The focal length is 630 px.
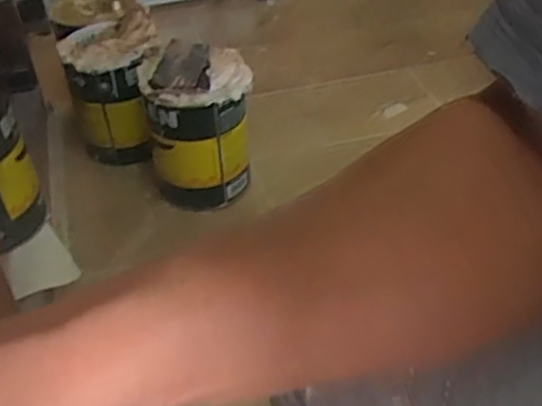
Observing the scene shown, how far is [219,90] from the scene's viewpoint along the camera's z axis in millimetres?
918

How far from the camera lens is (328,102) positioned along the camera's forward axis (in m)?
1.213

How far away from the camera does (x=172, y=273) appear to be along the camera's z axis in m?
0.204

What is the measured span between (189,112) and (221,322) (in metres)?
0.736

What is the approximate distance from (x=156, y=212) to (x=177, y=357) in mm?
853

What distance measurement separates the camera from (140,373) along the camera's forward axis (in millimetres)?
196

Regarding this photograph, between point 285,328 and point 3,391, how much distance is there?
0.096m

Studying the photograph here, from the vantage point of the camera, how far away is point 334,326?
0.235m

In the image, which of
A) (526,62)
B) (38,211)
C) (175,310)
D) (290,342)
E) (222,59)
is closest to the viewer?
(175,310)

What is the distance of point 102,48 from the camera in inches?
40.99

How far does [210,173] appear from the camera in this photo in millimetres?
1008

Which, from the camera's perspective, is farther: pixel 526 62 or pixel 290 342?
pixel 526 62

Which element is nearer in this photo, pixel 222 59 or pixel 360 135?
pixel 222 59

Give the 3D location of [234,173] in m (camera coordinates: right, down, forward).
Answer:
(-0.059, -0.049, 1.038)

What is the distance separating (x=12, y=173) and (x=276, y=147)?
1.525 feet

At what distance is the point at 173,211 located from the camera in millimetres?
1044

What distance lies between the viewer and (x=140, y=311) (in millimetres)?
195

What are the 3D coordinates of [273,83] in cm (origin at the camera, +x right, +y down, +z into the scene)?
(0.6, -24.3, 128.3)

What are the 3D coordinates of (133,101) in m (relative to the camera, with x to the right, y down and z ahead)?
(-0.234, -0.173, 1.069)

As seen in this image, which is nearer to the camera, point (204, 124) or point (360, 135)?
point (204, 124)

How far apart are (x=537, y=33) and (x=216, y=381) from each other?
0.612 ft

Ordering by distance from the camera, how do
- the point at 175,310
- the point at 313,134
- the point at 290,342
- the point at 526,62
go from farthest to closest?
the point at 313,134
the point at 526,62
the point at 290,342
the point at 175,310

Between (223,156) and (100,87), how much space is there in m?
0.229
